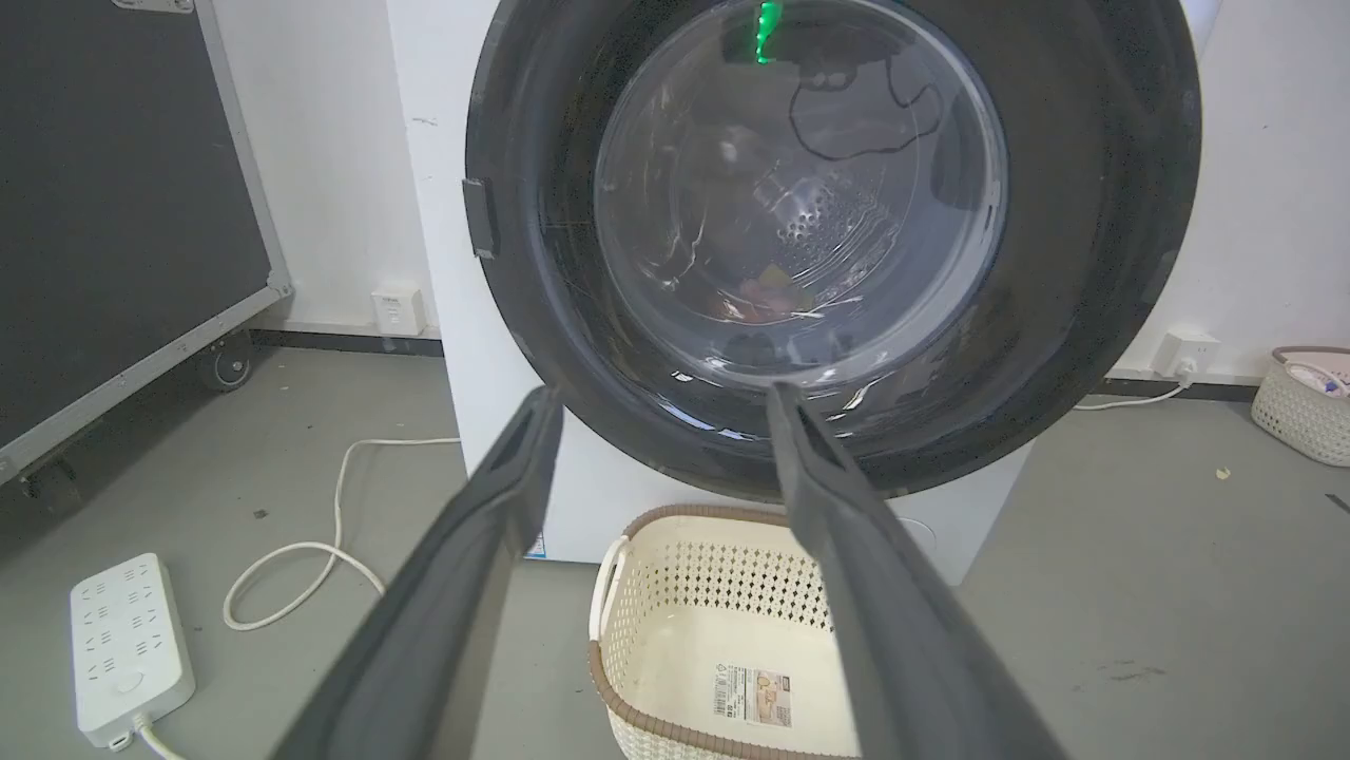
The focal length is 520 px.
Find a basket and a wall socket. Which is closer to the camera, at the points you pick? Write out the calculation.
Basket: pixel (714, 652), depth ≈ 59.1 cm
Wall socket: pixel (1188, 344), depth ≈ 101.7 cm
Depths: 59.1 < 101.7
Closer: basket
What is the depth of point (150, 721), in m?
0.494
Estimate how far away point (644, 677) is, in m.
0.563
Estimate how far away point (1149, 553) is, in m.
0.735
